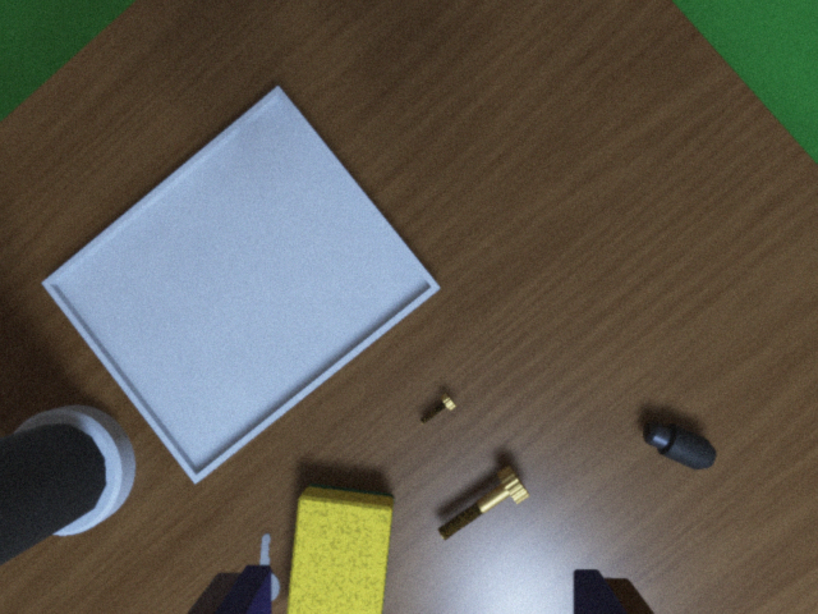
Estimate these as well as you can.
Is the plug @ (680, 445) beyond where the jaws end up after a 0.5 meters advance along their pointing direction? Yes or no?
No.
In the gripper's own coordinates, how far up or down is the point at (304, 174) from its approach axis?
Roughly 0.179 meters up.
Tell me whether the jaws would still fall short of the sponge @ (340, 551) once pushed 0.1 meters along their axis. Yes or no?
Yes.
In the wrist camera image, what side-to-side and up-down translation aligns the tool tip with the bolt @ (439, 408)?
Slide 0.012 meters right and 0.012 meters up.
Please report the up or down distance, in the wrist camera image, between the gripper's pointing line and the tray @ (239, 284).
Nudge it 0.099 meters up.
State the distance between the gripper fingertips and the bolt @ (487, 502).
0.228 meters away.
